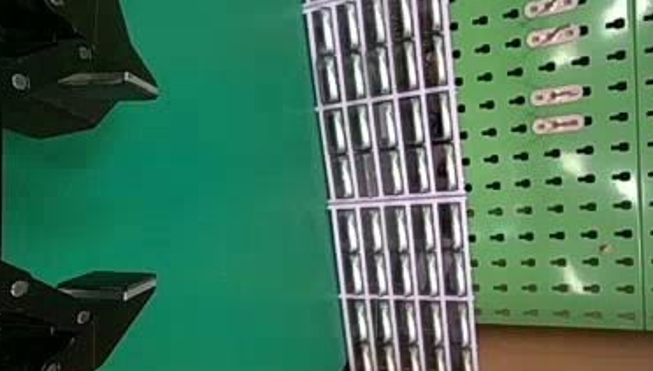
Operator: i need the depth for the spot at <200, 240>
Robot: approx. 0.341 m
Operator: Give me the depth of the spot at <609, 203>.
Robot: approx. 0.658 m
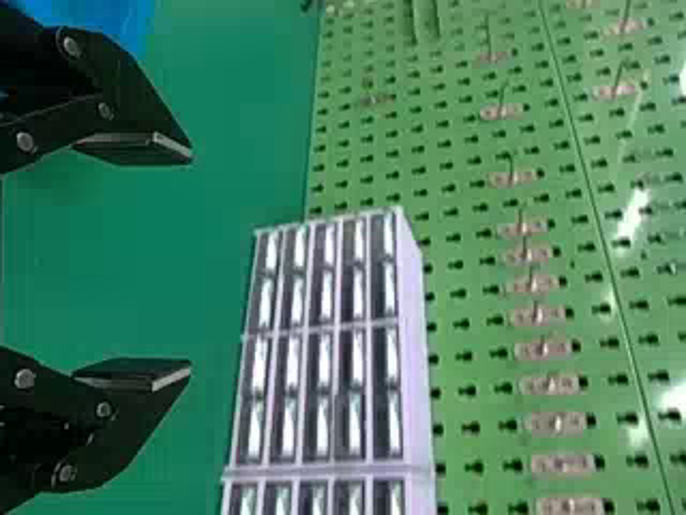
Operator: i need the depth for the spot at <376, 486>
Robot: approx. 0.483 m
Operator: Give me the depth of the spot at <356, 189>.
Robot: approx. 0.865 m
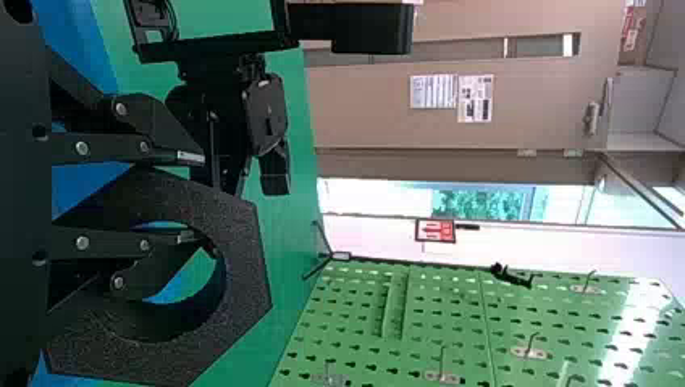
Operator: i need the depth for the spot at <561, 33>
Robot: approx. 2.110 m
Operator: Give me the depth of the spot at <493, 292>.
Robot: approx. 1.005 m
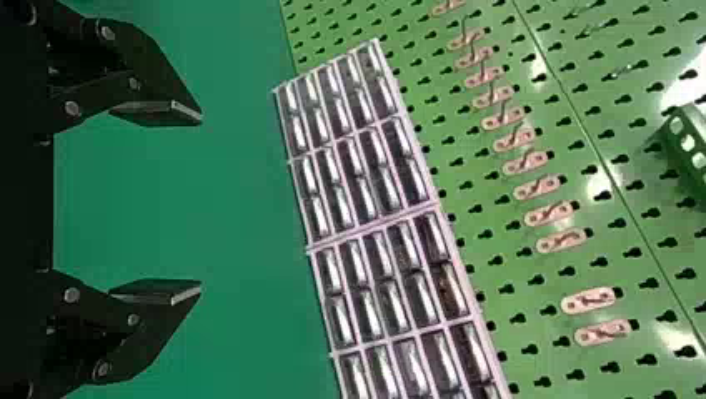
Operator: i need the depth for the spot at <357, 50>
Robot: approx. 0.650 m
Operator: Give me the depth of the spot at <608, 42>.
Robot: approx. 0.649 m
